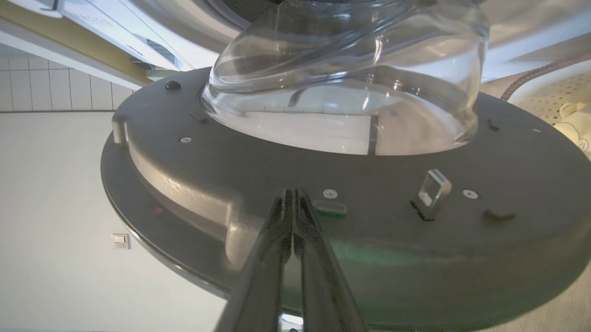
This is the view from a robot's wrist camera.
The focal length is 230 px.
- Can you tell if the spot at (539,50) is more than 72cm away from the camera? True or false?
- False
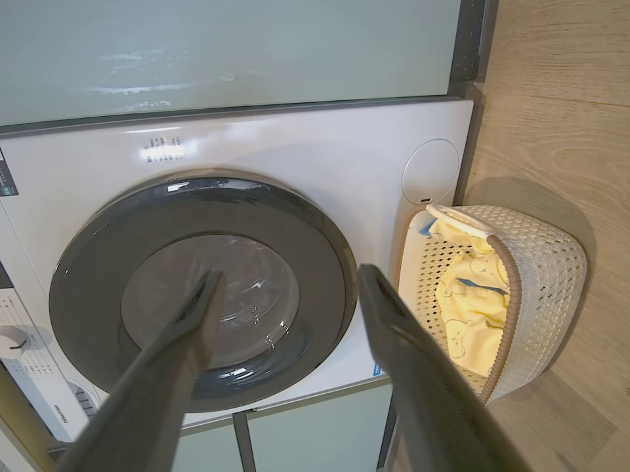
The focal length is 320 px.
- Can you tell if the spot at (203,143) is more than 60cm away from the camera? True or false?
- False
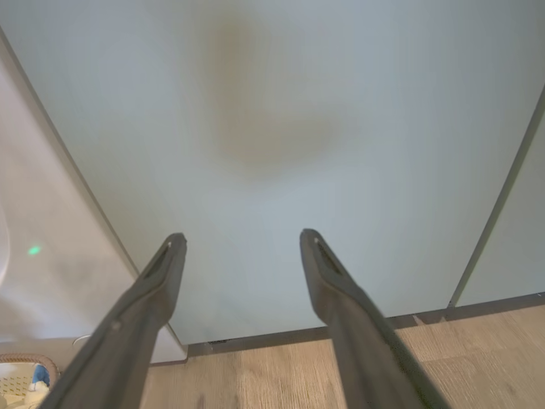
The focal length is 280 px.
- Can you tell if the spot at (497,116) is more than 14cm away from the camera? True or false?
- True
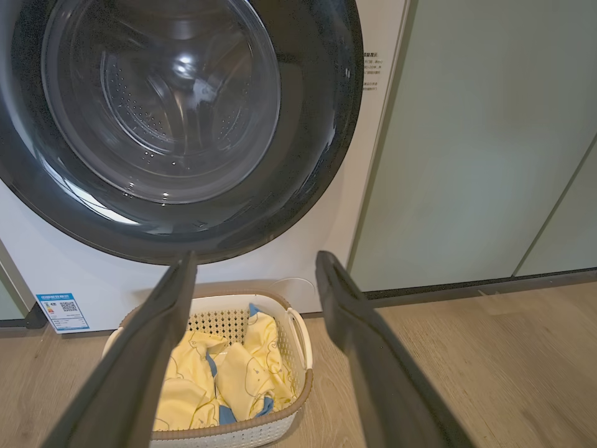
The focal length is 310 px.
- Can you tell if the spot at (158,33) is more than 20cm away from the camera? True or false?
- True
